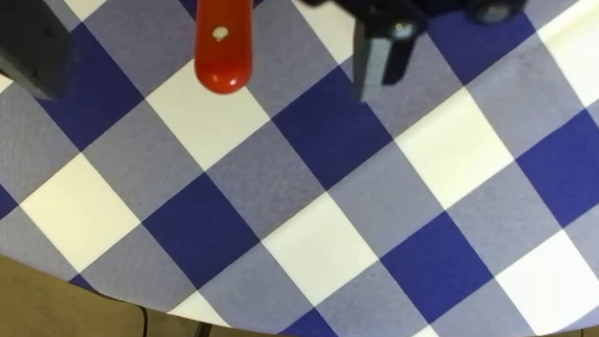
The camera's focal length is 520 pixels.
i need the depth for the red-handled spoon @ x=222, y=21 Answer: 159 mm
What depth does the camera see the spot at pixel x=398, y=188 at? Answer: 249 mm
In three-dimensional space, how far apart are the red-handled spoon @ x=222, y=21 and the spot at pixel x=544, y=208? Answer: 182 mm
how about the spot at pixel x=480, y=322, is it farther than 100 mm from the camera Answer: yes
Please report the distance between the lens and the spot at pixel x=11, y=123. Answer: 245 mm
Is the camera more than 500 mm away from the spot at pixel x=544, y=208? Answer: no
